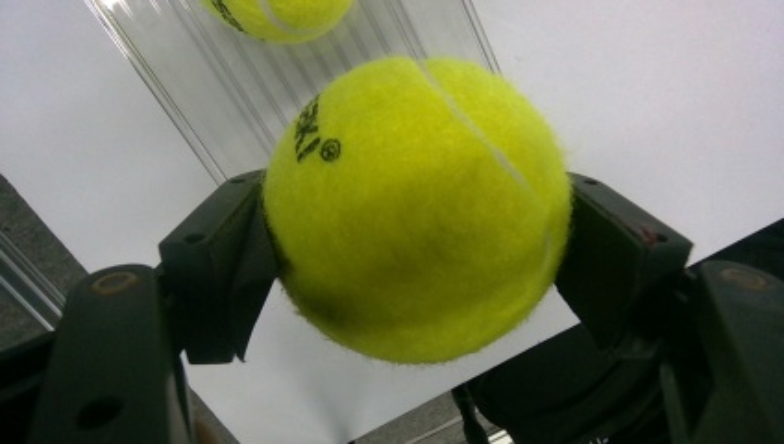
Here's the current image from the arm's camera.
The width of the tennis ball at (x=416, y=191) is 2.4 inches.
The tennis ball at (x=416, y=191) appears at a camera distance of 2.7 inches.
